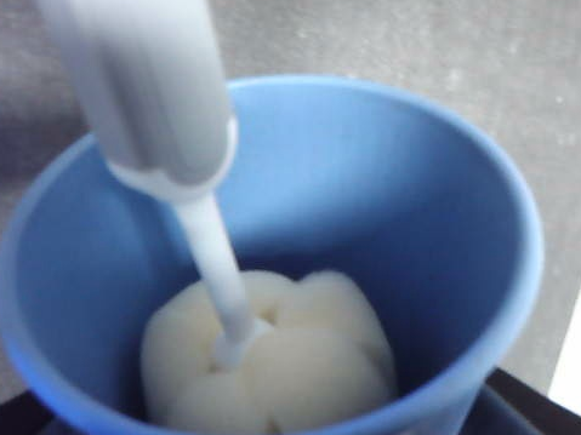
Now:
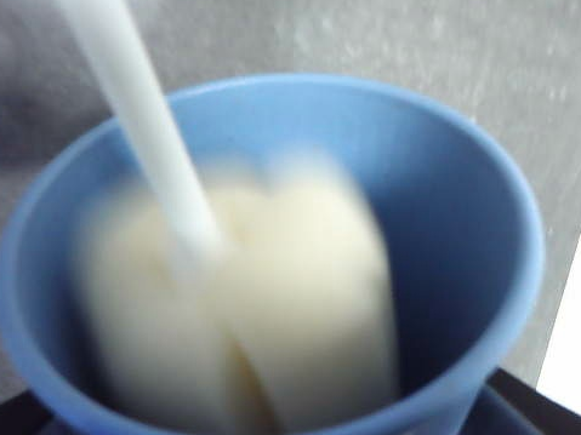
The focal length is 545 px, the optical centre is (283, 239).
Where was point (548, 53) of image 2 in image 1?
[556, 106]
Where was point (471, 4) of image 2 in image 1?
[483, 62]
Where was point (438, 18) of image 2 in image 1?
[452, 75]
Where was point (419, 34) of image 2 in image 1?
[434, 90]
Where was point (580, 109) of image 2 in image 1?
out of view
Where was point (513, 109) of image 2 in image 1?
[521, 158]
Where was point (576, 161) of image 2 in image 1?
out of view
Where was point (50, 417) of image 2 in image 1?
on the gripper
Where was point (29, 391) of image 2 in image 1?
on the gripper
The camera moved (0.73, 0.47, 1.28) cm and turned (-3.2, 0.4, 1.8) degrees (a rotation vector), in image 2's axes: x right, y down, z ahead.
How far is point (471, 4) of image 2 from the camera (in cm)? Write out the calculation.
Same point in image 1: (483, 62)
Lens distortion: small
Corrected for the turn = (483, 62) rotated by (3.2, -0.4, -1.8) degrees = (476, 22)
Disparity in y = 22 - 4 = 18 px
Pixels from centre = 22 - 239 = -217 px
Depth = (focal length * move down - pixels from centre * move ahead) / disparity = (545 * 0.47 - (-217) * 1.28) / 18 = (256.15 - (-277.76)) / 18 = 533.91 / 18 = 29.7 cm
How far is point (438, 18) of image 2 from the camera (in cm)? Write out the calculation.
Same point in image 1: (452, 75)
Lens distortion: small
Corrected for the turn = (452, 75) rotated by (3.2, -0.4, -1.8) degrees = (445, 36)
Disparity in y = 36 - 18 = 18 px
Pixels from centre = 36 - 239 = -203 px
Depth = (focal length * move down - pixels from centre * move ahead) / disparity = (545 * 0.47 - (-203) * 1.28) / 18 = (256.15 - (-259.84)) / 18 = 515.99 / 18 = 28.7 cm
